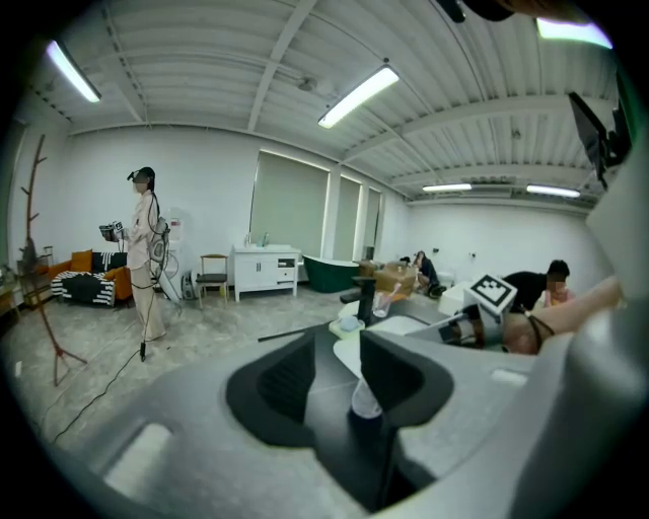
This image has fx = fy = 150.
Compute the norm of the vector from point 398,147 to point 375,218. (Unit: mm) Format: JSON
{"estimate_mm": 1985}

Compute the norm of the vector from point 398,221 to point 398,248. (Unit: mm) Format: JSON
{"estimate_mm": 874}

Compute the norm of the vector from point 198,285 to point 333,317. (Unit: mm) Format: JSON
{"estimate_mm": 1794}

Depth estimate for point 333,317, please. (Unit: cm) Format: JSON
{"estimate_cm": 193.0}

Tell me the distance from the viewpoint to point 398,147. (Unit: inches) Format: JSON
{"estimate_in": 91.1}

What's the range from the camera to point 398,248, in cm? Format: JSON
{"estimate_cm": 470.9}

